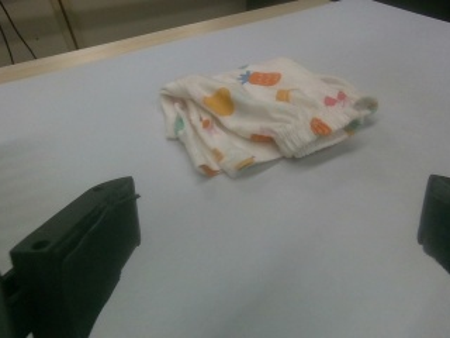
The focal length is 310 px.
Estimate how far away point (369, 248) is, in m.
0.183
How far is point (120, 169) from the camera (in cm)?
22.9
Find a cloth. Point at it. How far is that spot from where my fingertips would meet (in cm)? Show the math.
Where the fingertips would meet: at (273, 189), depth ≈ 11.4 cm
Cloth: at (256, 114), depth ≈ 24.4 cm
Ahead = object depth - fingertip depth = 24.4 - 11.4 = 13.0 cm
Right of the fingertips ≈ -0.3 cm
Down from the fingertips ≈ -5.1 cm
Straight-line distance = sqrt(ahead^2 + right^2 + down^2) = sqrt(13.0^2 + (-0.3)^2 + (-5.1)^2) = 14.0 cm
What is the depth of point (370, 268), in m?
0.174
